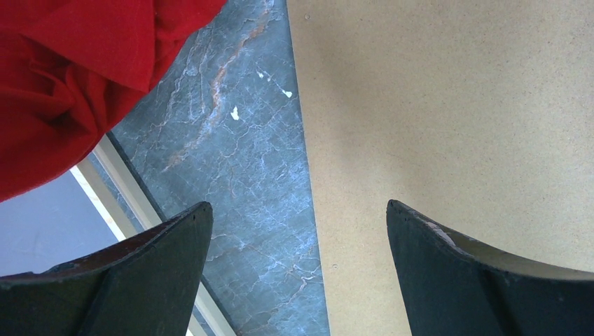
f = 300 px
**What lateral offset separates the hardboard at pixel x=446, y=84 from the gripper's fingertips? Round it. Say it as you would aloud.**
right nine centimetres

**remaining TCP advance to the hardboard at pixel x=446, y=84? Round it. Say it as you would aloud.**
eight centimetres

